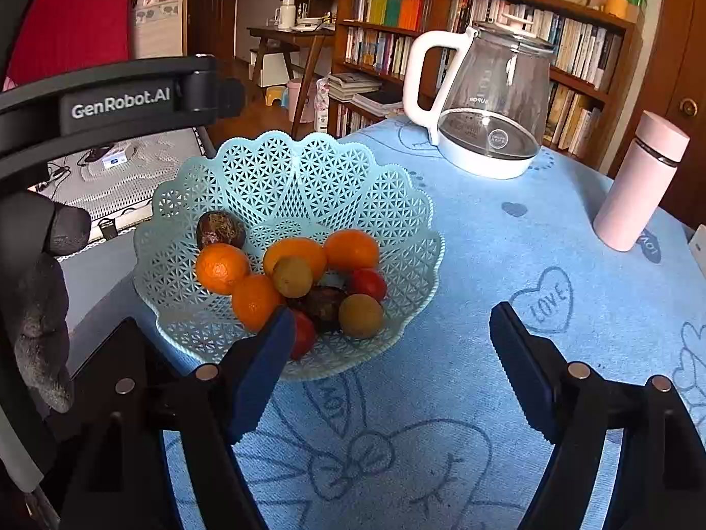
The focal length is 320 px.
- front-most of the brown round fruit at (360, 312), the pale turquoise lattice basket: The brown round fruit.
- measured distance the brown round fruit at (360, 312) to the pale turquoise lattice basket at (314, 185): 15cm.
